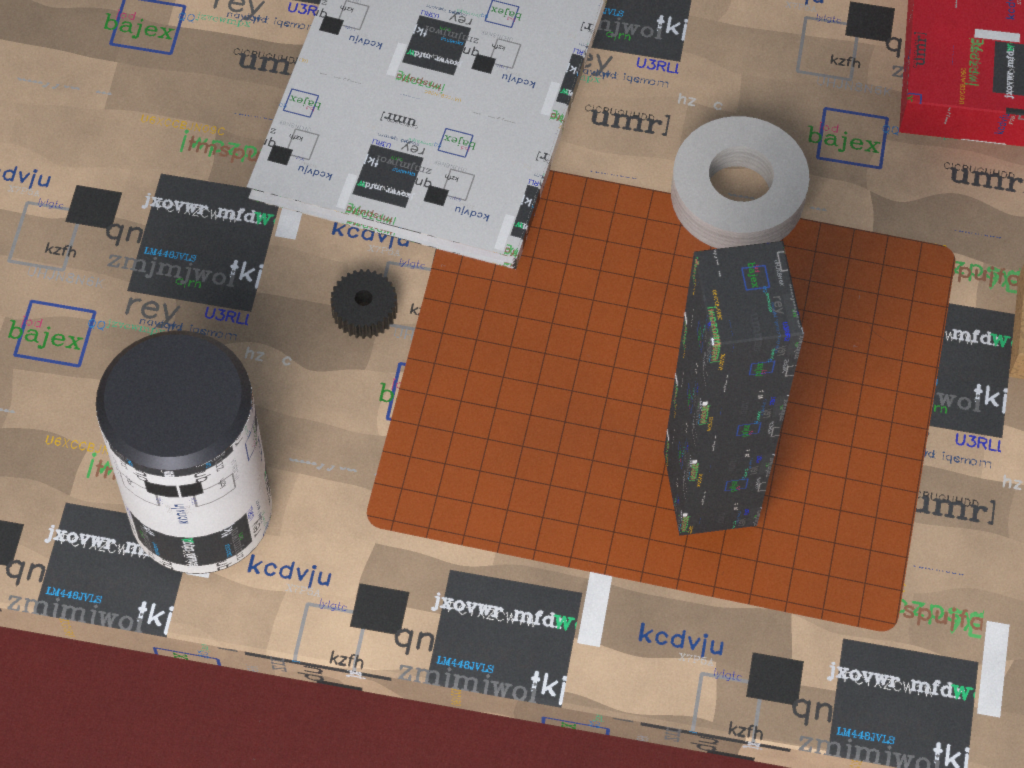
Measured from the camera, the gear located at (368, 314) is 120.1 cm away.
Behind the spot at (159, 435), at a greater camera distance, sits the spot at (447, 201), by 18.0 cm.
From where the picture was taken, the box located at (731, 385) is about 102.7 cm away.
The direct distance between the spot at (410, 73) and the can located at (186, 450) works out to 29.6 cm.
Measured from the camera, the spot at (244, 418) is 105.7 cm away.
The box located at (731, 385) lies at a distance from the gear located at (368, 314) of about 23.8 cm.
